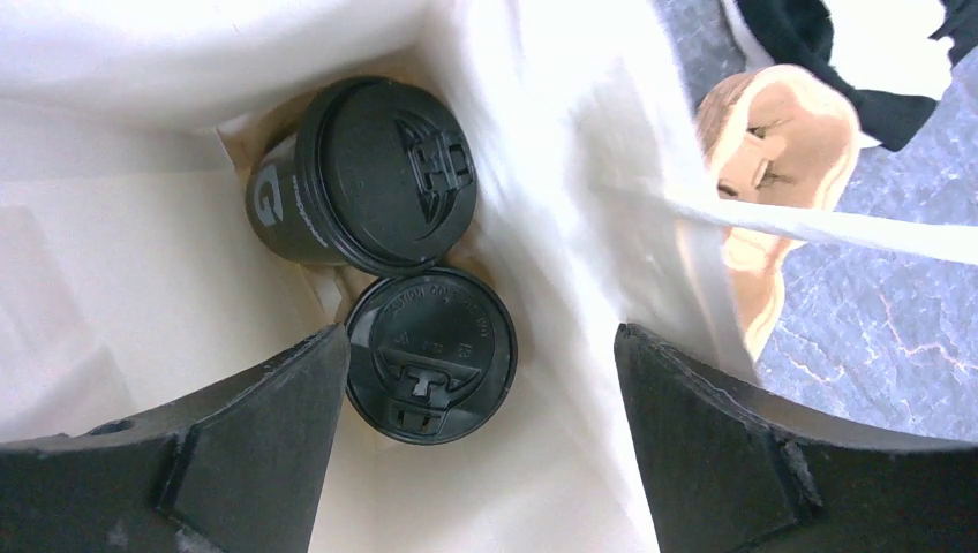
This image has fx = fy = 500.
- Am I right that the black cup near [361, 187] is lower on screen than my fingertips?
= no
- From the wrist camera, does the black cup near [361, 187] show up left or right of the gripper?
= left
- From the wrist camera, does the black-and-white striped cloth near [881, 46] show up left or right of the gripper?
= right
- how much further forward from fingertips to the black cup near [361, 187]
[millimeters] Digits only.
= 76
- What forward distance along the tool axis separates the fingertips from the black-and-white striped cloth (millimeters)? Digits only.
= 238
